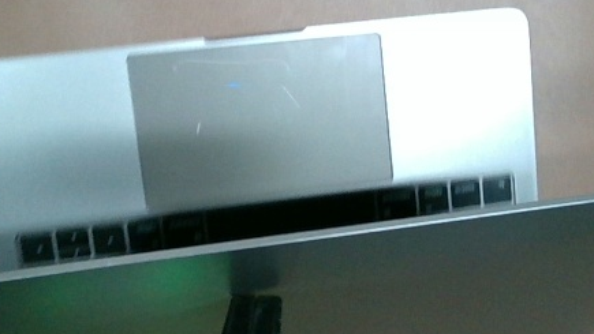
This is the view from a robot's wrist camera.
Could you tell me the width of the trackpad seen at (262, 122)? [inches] Just about 3.3 inches.
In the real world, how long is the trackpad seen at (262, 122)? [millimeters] It's 134 millimeters long.
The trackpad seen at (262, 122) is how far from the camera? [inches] The camera is 11.2 inches from the trackpad seen at (262, 122).
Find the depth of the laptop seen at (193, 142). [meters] Depth: 0.282 meters.
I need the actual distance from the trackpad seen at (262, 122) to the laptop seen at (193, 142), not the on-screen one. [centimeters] 3.9 centimeters or so.
